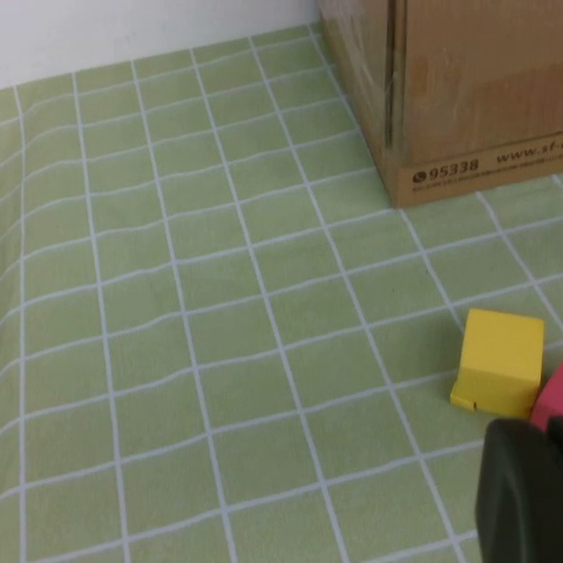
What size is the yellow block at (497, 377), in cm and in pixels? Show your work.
Real span: about 5.0 cm
Endpoints: (491, 411), (509, 314)
Span in pixels = sqrt((509 - 491)^2 + (411 - 314)^2) = 99 px
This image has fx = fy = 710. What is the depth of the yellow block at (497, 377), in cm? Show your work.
Depth = focal length * real span / span in pixels = 710 * 5.0 / 99 = 35.9 cm
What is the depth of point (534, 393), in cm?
34.1
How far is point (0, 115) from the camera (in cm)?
59.6
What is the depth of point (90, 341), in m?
0.429
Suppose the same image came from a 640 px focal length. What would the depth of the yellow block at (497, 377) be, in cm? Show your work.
Depth = focal length * real span / span in pixels = 640 * 5.0 / 99 = 32.3 cm
